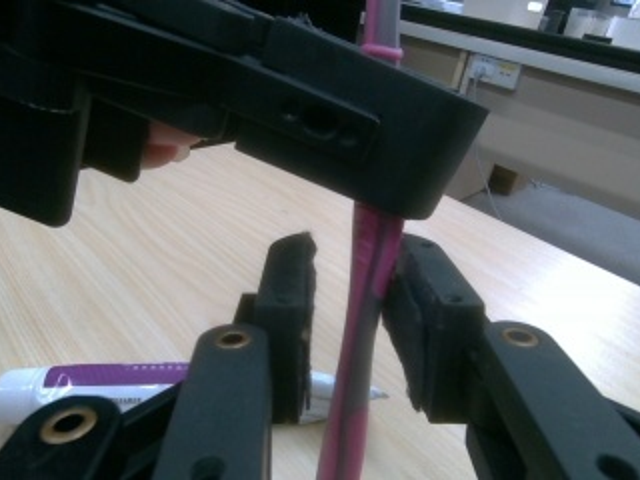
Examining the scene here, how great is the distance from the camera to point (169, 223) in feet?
1.311

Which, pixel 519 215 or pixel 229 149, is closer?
pixel 229 149

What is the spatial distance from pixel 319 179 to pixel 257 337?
0.115 ft

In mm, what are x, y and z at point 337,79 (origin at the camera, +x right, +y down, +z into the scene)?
(2, -22, 60)

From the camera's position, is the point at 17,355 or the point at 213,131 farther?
the point at 17,355

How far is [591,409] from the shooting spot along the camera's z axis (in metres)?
0.066

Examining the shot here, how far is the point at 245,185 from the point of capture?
48.8 centimetres

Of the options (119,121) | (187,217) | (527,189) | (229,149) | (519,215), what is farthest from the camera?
(527,189)

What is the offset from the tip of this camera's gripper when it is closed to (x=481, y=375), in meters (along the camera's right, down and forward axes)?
(0.025, 0.020, -0.028)

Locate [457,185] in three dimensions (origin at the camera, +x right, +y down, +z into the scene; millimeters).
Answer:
(587, -237, 1881)

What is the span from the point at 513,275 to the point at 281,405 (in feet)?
1.211

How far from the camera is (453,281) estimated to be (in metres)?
0.095

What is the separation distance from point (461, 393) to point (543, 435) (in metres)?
0.032

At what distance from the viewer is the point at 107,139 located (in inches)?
3.50

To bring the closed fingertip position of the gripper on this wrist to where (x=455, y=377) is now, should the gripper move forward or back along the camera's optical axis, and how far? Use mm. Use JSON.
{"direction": "back", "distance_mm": 22}

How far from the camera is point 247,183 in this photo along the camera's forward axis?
49.1 cm

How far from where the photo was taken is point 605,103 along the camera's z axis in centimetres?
130.8

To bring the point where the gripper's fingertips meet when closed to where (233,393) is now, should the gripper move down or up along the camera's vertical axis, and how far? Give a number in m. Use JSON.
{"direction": "down", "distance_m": 0.018}

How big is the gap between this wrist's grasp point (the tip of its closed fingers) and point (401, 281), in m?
0.016

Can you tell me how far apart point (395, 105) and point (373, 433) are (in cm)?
22.6

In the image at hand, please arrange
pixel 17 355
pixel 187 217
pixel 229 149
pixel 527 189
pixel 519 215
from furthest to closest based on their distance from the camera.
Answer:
pixel 527 189 → pixel 519 215 → pixel 229 149 → pixel 187 217 → pixel 17 355

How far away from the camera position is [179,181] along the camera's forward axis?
47.4cm

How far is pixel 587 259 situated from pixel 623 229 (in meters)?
0.467

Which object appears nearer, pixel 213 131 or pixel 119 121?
pixel 213 131

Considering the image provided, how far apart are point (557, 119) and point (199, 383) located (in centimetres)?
160.7

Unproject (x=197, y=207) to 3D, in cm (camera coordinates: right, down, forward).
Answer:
(-12.3, -3.3, 43.2)

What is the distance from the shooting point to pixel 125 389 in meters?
0.216
